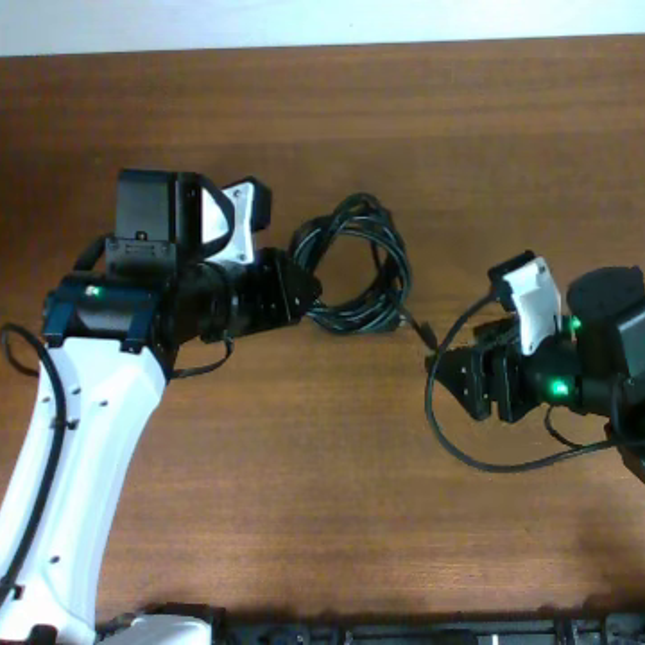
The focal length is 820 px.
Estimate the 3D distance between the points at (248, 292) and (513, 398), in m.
0.233
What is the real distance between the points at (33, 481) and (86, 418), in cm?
4.4
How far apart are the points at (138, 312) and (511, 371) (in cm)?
30.1
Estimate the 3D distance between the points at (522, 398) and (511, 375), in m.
0.029
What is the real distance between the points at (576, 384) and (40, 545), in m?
0.402
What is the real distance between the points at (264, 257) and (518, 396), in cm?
24.0
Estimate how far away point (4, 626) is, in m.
0.406
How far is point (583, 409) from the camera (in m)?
0.660
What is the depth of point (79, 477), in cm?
45.2
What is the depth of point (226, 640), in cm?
70.2
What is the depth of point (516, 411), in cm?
68.4
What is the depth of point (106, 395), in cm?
48.1
